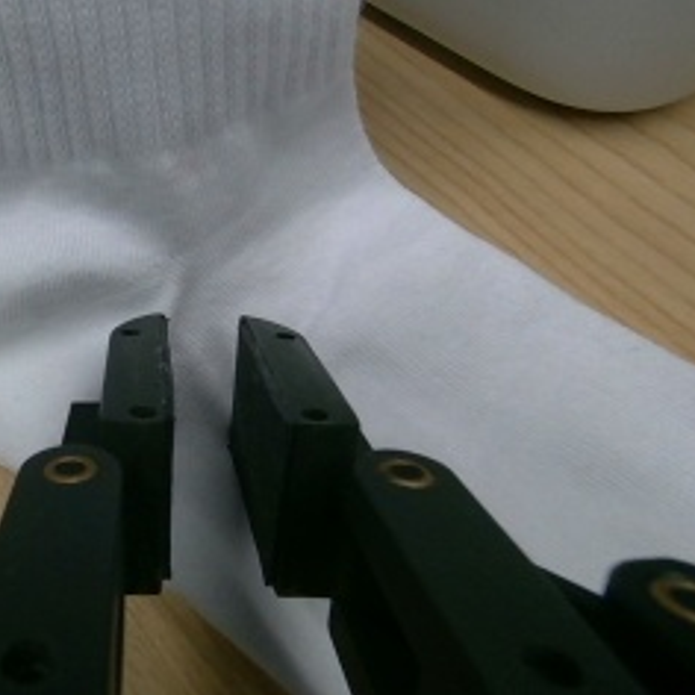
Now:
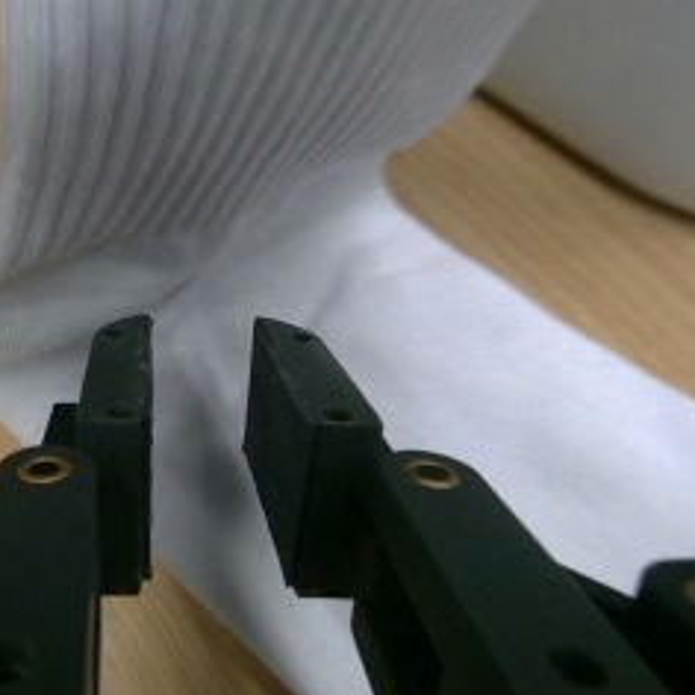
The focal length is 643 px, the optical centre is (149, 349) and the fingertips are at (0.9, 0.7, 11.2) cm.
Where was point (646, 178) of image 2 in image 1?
[525, 77]
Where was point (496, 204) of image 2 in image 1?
[388, 113]
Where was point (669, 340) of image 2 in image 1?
[552, 225]
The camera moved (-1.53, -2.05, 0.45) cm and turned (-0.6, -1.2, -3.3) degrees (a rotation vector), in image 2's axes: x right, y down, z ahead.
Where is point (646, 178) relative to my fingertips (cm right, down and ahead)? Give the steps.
In image 1: (525, 77)
Lens distortion: small
With the camera's turn undone = (525, 77) rotated by (0.6, 1.2, 3.3) degrees = (561, 88)
Parallax in y = 88 − 178 = -90 px
Pixels from centre = 88 − 349 = -261 px
Depth = (focal length × move down − pixels from centre × move ahead) / parallax = (643 × (-2.05) − (-261) × 0.45) / (-90) = (-1318.15 − (-117.45)) / (-90) = -1200.7 / (-90) = 13.3 cm
Right of the camera = (x − centre x) × depth / focal length = (646 − 149) × 13.3 / 643 = 10.3 cm
Down from the camera = (y − centre y) × depth / focal length = (178 − 349) × 13.3 / 643 = -3.5 cm
Offset = (right, down, depth) − fingertips = (10.3, -3.5, 13.3) − (0.9, 0.7, 11.2) = (9.4, -4.2, 2.1) cm
Between the fingers? no
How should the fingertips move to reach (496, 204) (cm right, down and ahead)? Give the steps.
In image 1: (388, 113)
Lens distortion: small
With the camera's turn undone = (388, 113) rotated by (0.6, 1.2, 3.3) degrees = (418, 118)
Parallax in y = 118 − 204 = -86 px
Pixels from centre = 118 − 349 = -231 px
Depth = (focal length × move down − pixels from centre × move ahead) / parallax = (643 × (-2.05) − (-231) × 0.45) / (-86) = (-1318.15 − (-103.95)) / (-86) = -1214.2 / (-86) = 14.1 cm
Right of the camera = (x − centre x) × depth / focal length = (496 − 149) × 14.1 / 643 = 7.6 cm
Down from the camera = (y − centre y) × depth / focal length = (204 − 349) × 14.1 / 643 = -3.2 cm
Offset = (right, down, depth) − fingertips = (7.6, -3.2, 14.1) − (0.9, 0.7, 11.2) = (6.7, -3.9, 2.9) cm
Between the fingers? no
